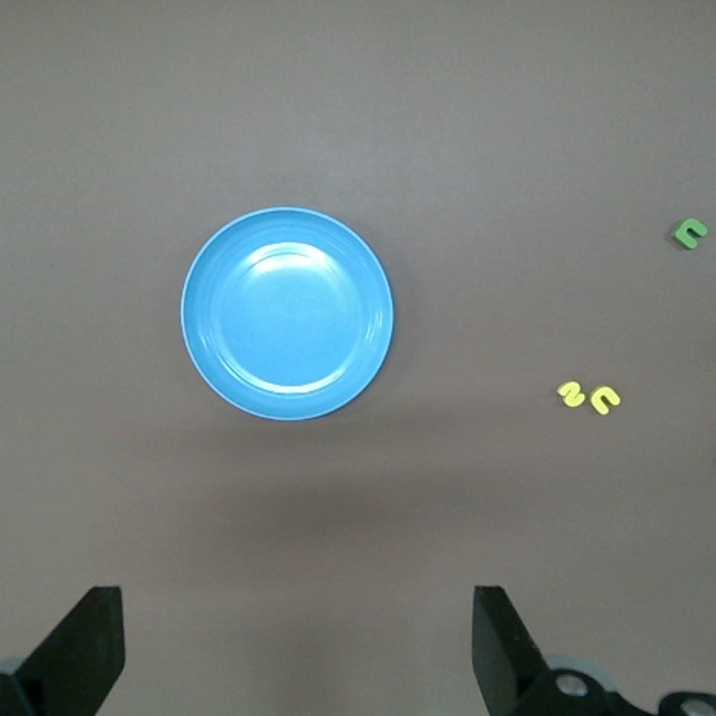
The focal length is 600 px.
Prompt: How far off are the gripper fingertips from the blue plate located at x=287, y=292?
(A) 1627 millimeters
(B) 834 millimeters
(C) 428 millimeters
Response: C

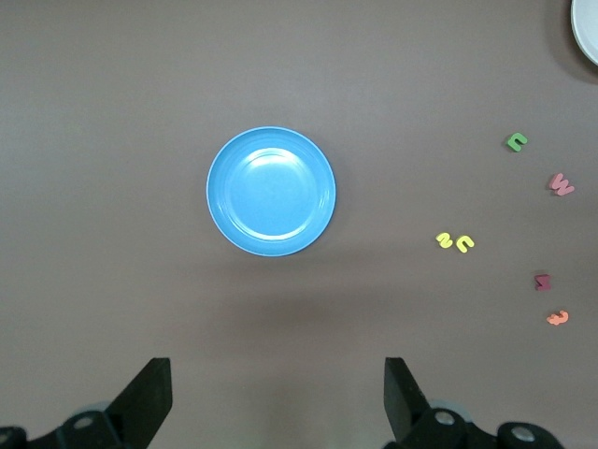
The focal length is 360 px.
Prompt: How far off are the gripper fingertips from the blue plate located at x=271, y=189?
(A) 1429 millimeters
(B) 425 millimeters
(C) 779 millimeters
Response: B

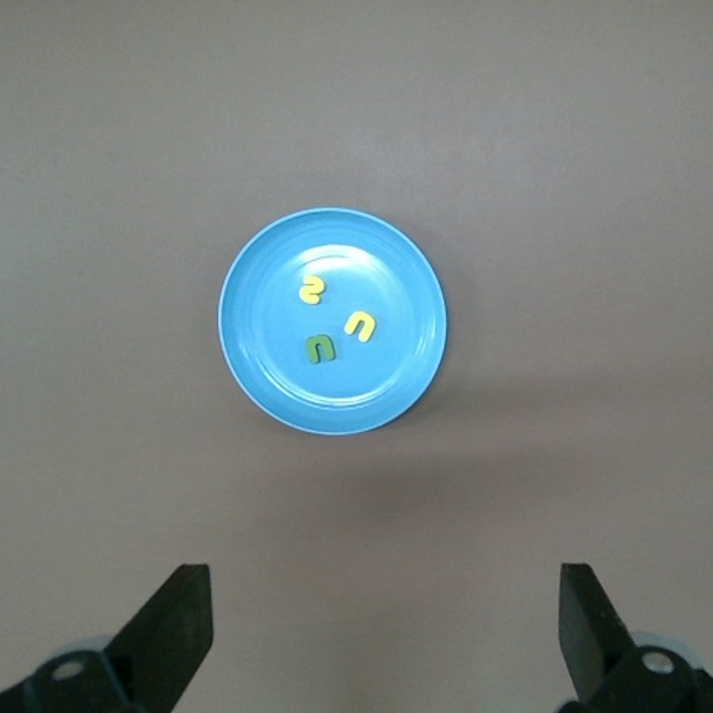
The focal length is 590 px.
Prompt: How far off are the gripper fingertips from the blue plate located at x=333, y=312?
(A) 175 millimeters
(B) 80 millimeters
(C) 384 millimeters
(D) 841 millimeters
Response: C

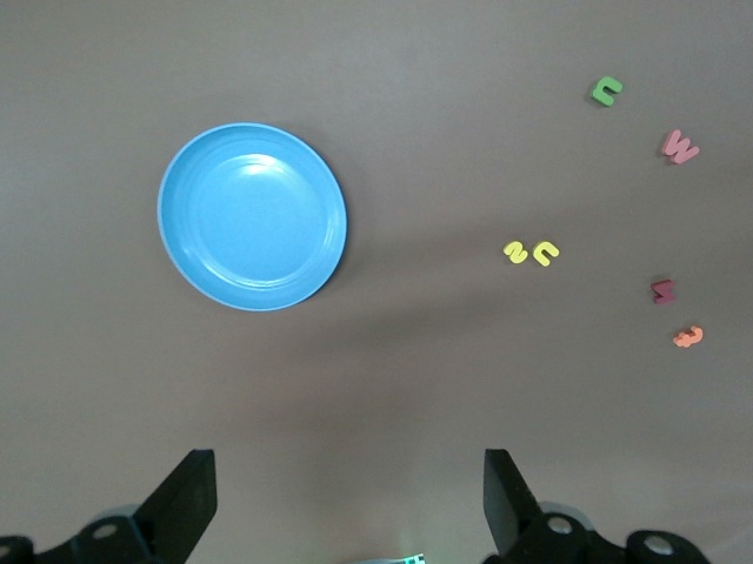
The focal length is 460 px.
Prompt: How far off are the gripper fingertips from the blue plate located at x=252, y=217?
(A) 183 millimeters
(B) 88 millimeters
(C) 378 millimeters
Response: C

